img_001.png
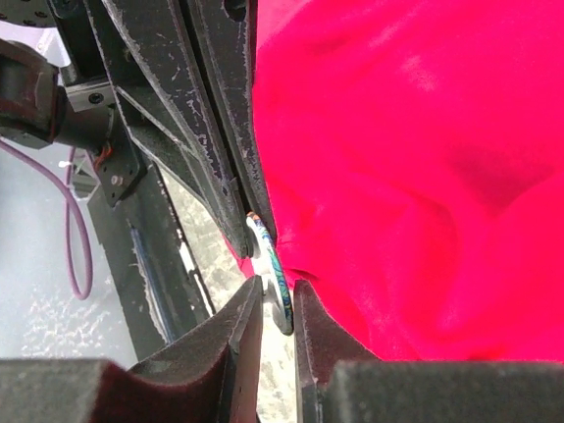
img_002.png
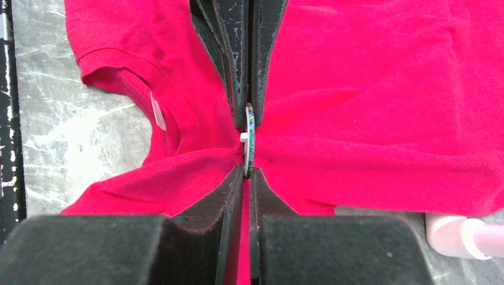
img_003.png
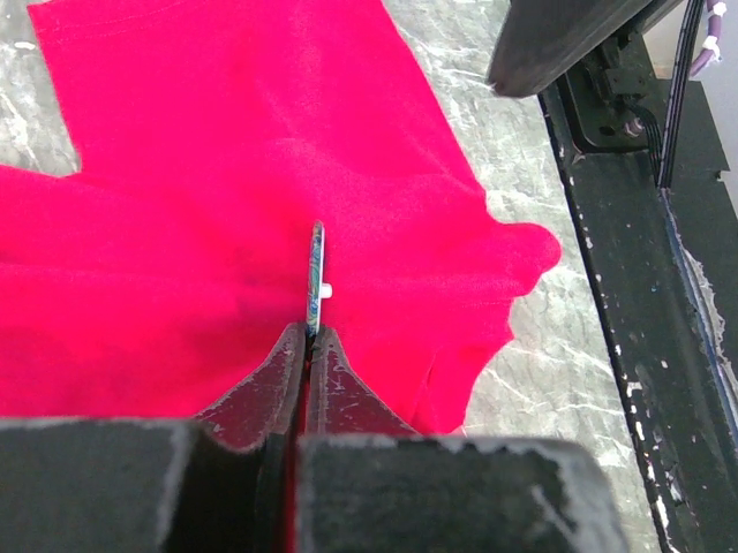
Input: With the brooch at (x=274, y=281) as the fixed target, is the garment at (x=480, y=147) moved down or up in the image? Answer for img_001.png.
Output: down
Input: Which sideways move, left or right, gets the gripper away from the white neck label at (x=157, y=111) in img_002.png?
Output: right
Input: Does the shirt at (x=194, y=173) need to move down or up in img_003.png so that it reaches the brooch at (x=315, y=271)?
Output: down
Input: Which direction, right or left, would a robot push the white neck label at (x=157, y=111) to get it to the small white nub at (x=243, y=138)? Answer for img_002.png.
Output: right
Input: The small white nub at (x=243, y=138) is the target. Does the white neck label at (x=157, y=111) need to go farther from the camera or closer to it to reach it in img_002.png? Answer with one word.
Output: closer
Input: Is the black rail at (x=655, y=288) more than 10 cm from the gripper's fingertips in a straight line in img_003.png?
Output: yes
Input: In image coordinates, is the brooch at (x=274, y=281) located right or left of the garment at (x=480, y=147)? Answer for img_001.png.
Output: left
